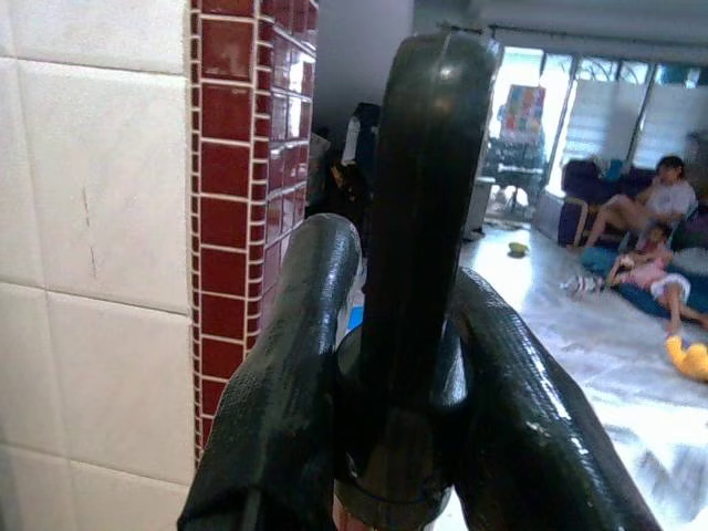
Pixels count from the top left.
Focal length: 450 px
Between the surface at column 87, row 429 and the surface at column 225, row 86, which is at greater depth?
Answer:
surface at column 87, row 429
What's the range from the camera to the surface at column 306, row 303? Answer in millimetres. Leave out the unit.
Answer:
71
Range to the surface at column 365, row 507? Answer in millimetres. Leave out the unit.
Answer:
71
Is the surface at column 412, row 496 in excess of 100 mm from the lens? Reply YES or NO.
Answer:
NO
